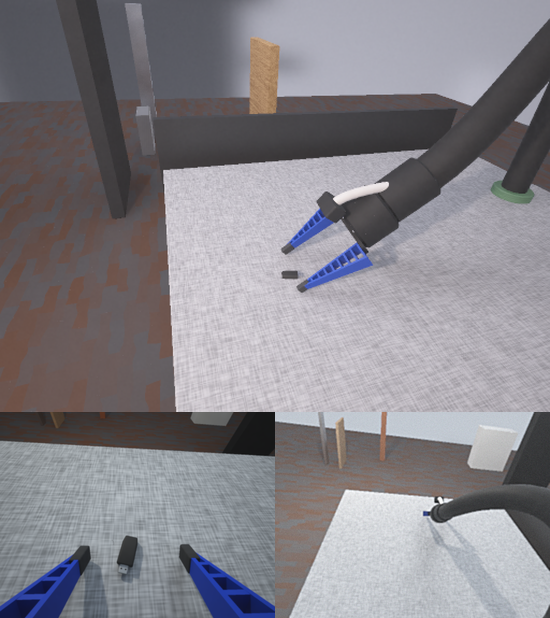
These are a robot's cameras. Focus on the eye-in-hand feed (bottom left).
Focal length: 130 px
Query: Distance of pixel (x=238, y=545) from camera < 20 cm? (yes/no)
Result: yes
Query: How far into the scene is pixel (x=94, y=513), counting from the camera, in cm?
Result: roughly 14.5 cm
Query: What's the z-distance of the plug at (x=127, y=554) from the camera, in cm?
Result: roughly 11.3 cm
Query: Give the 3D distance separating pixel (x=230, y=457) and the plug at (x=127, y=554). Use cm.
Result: roughly 26.3 cm
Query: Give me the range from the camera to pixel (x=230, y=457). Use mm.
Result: roughly 242 mm
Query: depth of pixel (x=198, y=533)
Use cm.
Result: roughly 14.0 cm
